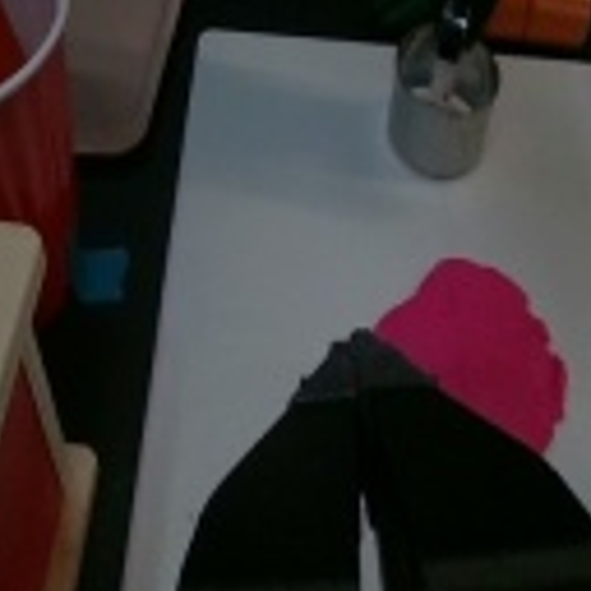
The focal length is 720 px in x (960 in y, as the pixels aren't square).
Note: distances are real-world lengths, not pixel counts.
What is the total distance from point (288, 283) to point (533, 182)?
0.455ft

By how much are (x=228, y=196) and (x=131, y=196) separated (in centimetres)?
4.7

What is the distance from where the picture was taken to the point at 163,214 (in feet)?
1.160

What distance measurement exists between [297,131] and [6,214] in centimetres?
16.3

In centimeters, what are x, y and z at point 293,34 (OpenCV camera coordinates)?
(-0.1, -11.5, 42.1)

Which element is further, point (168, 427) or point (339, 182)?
point (339, 182)

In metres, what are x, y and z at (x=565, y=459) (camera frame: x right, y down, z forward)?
(0.113, 0.051, 0.296)

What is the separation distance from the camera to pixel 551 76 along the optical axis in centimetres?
41.0

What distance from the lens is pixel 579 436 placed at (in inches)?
11.86

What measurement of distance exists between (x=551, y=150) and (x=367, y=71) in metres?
0.108

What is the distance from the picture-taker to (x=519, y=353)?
1.025 feet

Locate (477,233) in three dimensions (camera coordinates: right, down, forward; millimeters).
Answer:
(91, -23, 353)

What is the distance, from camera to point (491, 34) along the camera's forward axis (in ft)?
1.370

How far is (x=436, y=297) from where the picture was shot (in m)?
0.328

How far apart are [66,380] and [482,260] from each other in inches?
7.60

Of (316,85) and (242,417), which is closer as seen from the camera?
(242,417)

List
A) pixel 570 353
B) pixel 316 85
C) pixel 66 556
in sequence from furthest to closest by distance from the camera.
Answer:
1. pixel 316 85
2. pixel 570 353
3. pixel 66 556

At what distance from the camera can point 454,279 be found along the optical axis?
0.333 metres

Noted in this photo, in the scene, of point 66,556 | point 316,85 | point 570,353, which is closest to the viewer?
point 66,556

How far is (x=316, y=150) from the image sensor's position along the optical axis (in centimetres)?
37.5

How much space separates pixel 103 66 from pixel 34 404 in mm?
206

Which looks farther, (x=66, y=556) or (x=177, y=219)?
(x=177, y=219)

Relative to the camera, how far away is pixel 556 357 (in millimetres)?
312
